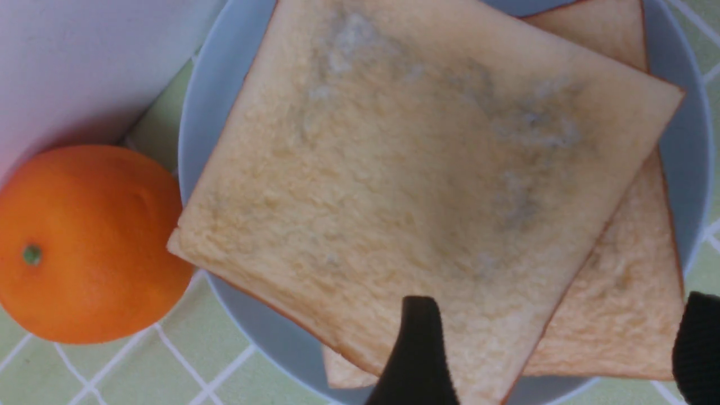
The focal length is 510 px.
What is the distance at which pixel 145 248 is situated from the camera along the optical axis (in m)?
0.193

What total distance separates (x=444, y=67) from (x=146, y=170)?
0.415 ft

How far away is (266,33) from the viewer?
0.147 metres

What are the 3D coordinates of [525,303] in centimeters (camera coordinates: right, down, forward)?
(4.4, 2.6, 13.8)

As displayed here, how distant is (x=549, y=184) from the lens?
0.137 m

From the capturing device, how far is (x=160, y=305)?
0.203 m

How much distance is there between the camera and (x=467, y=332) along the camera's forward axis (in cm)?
14.1

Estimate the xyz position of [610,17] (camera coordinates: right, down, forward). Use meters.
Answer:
(0.065, -0.050, 0.134)

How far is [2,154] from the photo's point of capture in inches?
7.70

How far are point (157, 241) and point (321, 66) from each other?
3.94 inches

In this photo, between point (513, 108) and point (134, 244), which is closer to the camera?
point (513, 108)

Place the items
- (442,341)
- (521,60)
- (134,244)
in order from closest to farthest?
(442,341) → (521,60) → (134,244)

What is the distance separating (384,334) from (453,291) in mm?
24

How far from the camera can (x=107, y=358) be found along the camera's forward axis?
0.238m

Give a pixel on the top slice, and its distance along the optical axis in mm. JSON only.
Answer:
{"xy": [415, 169], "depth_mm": 145}

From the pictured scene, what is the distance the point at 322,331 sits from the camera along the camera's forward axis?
15.3 cm

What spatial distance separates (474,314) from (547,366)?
3.0 centimetres

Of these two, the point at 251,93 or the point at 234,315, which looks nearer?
the point at 251,93
